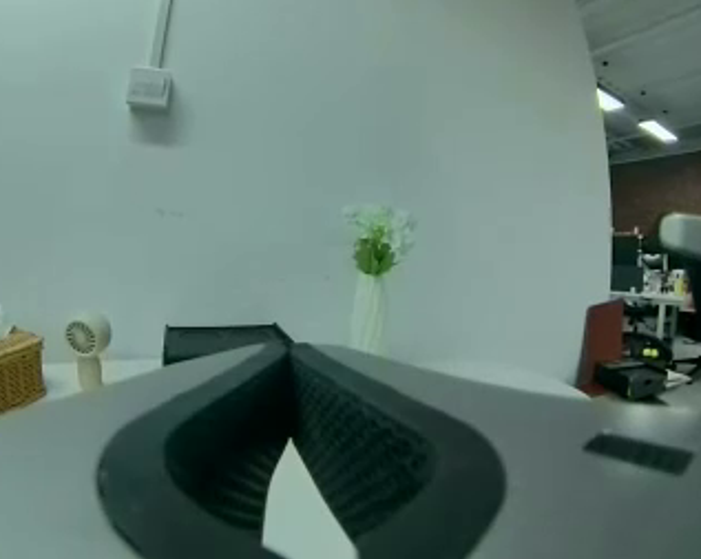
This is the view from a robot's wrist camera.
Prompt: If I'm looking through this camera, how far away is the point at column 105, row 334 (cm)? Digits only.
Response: 45.9

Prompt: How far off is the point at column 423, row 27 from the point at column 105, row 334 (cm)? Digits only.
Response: 116.2

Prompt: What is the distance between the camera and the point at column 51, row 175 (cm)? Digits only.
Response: 51.8

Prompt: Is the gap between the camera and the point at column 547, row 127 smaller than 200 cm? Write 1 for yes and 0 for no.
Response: 1

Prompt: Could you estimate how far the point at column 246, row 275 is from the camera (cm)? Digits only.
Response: 73.9

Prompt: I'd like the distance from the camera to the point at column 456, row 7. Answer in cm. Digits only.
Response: 91.4

